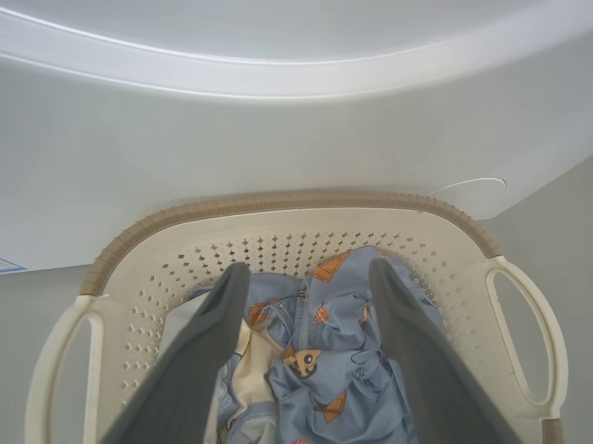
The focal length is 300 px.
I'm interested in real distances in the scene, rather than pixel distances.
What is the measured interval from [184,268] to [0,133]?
5.71 inches

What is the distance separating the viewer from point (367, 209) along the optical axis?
236 millimetres

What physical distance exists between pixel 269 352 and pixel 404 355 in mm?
205

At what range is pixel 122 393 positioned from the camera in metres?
0.195

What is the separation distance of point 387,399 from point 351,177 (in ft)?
0.569

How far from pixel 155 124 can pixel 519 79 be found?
182 mm

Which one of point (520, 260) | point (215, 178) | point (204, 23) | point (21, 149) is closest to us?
point (204, 23)

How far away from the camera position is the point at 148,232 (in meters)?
0.208

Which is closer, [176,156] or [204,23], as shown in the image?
[204,23]

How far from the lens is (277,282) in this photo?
0.295 metres

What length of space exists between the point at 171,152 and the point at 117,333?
12.1 centimetres

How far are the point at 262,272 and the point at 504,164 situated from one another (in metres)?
0.233

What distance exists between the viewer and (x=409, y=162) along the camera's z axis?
208 millimetres

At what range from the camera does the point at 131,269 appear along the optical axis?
203 mm

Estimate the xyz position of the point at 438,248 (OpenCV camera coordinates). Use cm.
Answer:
(12.1, 2.3, 25.4)

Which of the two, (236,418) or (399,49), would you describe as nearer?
(399,49)

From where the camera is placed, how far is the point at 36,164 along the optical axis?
0.500 feet

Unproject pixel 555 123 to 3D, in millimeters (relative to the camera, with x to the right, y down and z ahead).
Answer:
(173, -66, 187)

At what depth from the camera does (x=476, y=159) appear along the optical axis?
0.219 metres

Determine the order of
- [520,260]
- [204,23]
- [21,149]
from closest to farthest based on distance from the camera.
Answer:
[204,23] < [21,149] < [520,260]

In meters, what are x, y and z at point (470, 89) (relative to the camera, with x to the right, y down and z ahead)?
(0.091, -0.069, 0.151)

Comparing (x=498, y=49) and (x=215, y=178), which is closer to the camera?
(x=498, y=49)

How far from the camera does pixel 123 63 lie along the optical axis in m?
0.122
